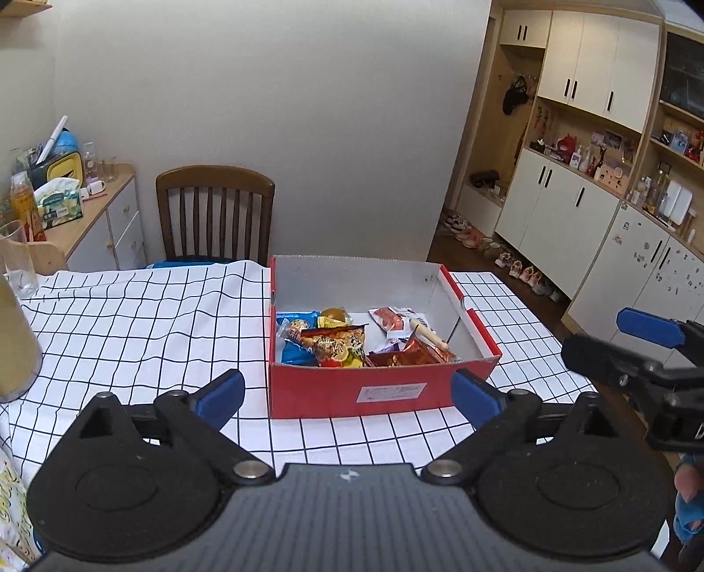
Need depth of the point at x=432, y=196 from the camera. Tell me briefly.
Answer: The depth is 1360 millimeters.
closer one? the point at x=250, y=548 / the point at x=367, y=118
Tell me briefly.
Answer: The point at x=250, y=548 sits closer.
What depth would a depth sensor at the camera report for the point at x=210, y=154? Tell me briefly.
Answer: I'd say 995 millimeters.
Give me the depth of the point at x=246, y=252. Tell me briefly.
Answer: Estimated at 1166 millimeters.
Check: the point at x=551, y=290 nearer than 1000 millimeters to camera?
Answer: No.
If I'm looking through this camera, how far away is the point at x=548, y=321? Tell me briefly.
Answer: Roughly 1937 millimeters from the viewpoint.
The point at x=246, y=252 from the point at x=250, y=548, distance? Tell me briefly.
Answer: I'd say 1198 millimeters.
